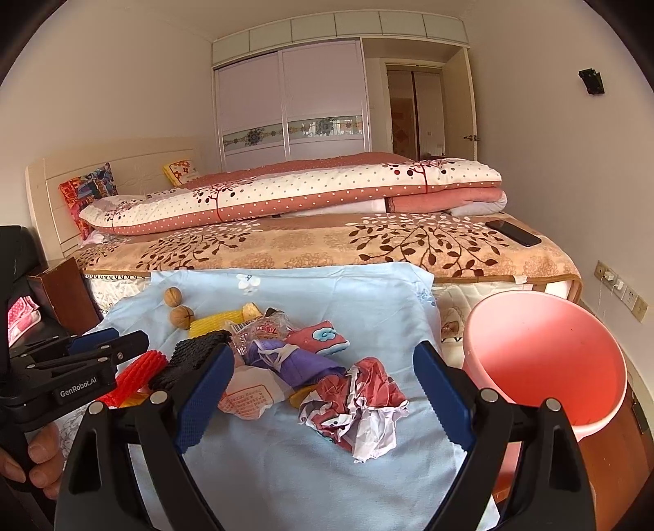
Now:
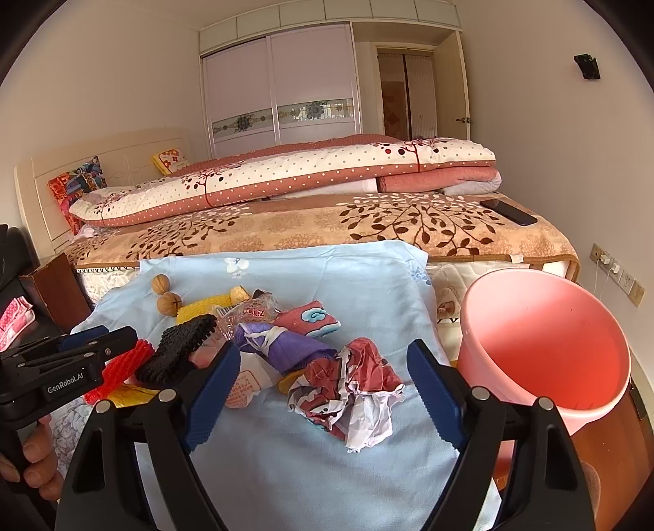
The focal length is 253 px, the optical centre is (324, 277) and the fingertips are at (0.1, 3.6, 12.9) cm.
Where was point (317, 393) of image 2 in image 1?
[328, 408]
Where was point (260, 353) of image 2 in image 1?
[273, 368]
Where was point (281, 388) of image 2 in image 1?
[292, 402]
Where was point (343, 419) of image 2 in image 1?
[351, 432]
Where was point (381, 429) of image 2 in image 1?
[385, 441]
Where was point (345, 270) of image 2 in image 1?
[353, 291]
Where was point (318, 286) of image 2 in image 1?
[328, 305]
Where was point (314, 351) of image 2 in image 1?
[325, 368]
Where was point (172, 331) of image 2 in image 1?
[186, 344]
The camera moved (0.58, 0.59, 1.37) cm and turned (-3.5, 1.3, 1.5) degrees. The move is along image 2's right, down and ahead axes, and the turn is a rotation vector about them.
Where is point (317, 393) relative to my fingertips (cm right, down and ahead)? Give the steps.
Match in image 1: (328, 408)
Lens distortion: too large to triangulate
Depth by eye: about 15.2 cm
Right of the camera: about -0.5 cm
Down from the camera: about 7.6 cm
From the fingertips = (right, down, depth) - fingertips = (-0.5, 7.6, 15.2) - (0.1, 3.6, 12.9) = (-0.6, 4.0, 2.3) cm
Between the fingers? no
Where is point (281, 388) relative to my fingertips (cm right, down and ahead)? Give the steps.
Match in image 1: (292, 402)
Lens distortion: small
Corrected for the turn = (292, 402) rotated by (3.5, -1.3, -1.5) degrees = (290, 384)
Disparity in x = 290 - 281 = 9 px, too small to triangulate
Depth by eye: about 18.1 cm
Right of the camera: about -3.4 cm
Down from the camera: about 8.6 cm
From the fingertips = (right, down, depth) - fingertips = (-3.4, 8.6, 18.1) - (0.1, 3.6, 12.9) = (-3.5, 5.0, 5.2) cm
Between the fingers? no
